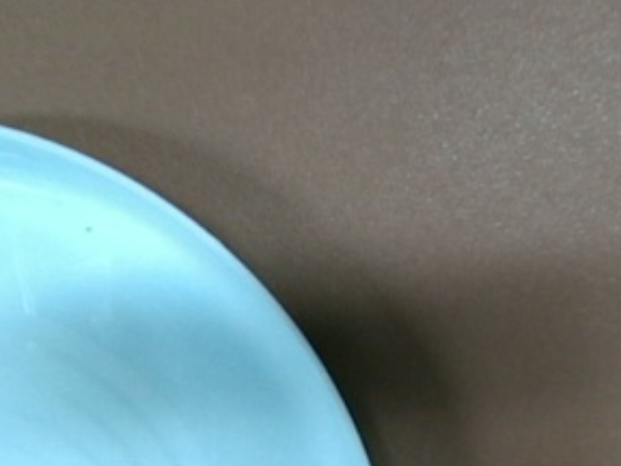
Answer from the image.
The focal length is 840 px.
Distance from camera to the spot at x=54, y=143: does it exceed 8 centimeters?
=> Yes.
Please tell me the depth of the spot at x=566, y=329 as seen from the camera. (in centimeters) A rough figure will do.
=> 16 centimeters.
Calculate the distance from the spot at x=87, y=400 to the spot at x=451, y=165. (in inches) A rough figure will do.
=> 3 inches.
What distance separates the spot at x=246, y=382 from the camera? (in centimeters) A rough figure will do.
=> 17 centimeters.
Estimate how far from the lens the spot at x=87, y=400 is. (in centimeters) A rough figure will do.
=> 18 centimeters.
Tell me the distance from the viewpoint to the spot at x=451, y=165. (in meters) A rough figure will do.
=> 0.16 meters.
